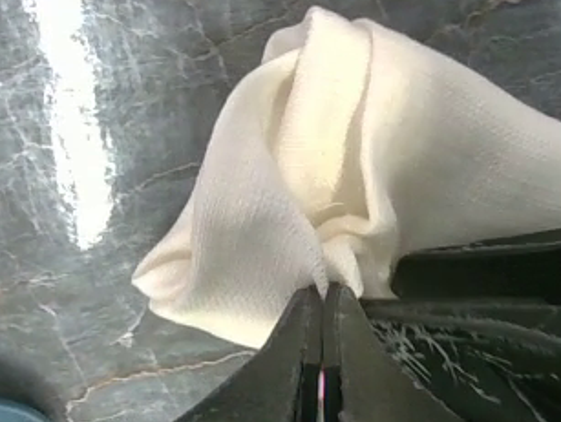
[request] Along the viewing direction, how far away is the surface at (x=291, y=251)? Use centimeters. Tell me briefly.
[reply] Approximately 14.1 cm.
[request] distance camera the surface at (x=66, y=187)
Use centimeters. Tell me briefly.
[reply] Estimated at 16.5 cm.
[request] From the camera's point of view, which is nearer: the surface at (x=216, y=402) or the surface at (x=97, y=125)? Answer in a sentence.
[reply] The surface at (x=216, y=402) is closest.
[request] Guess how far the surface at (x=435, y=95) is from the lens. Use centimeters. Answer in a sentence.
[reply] I'd say 14.3 cm.
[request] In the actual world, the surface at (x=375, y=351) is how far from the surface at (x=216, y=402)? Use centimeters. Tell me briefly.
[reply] roughly 2.9 cm
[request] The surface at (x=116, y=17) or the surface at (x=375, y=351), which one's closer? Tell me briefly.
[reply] The surface at (x=375, y=351), by the look of it.
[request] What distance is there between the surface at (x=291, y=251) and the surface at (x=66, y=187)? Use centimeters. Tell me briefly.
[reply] Roughly 5.7 cm in a straight line.
